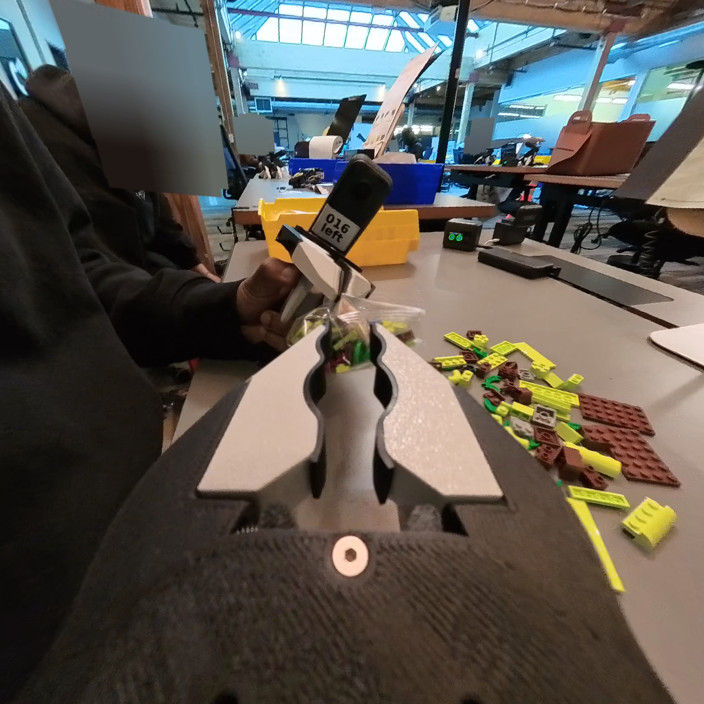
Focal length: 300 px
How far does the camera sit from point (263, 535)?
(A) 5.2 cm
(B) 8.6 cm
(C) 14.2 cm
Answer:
(A)
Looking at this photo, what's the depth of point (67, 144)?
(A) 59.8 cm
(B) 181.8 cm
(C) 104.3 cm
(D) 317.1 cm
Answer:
(A)
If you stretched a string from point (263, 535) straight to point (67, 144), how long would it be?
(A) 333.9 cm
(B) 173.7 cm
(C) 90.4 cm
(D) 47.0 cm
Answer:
(C)
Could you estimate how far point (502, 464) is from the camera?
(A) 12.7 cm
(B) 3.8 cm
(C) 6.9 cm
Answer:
(C)
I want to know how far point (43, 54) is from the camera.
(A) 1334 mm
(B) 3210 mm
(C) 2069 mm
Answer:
(B)
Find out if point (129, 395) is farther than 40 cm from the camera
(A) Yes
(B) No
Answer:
(B)
